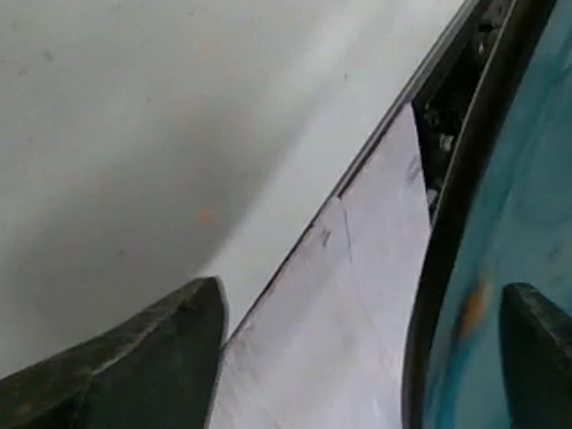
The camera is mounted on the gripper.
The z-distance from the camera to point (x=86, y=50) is 213 millimeters.
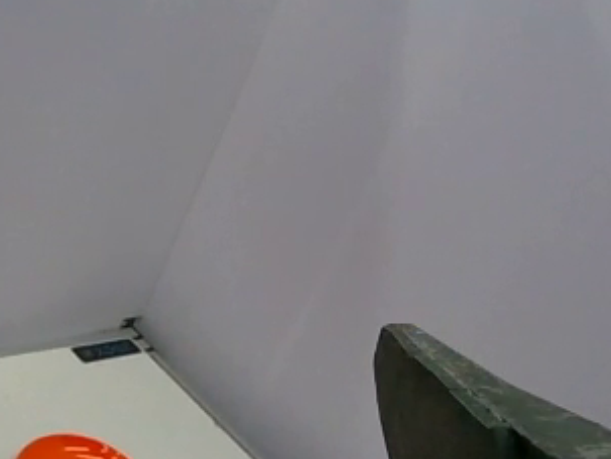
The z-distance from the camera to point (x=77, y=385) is 982 millimeters.
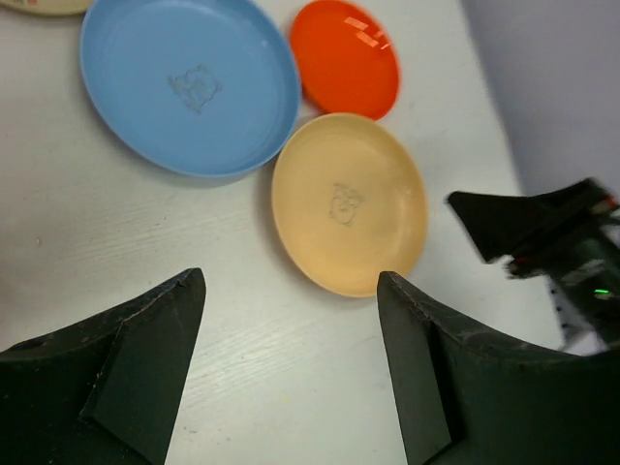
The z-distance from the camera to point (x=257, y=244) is 380 millimeters.
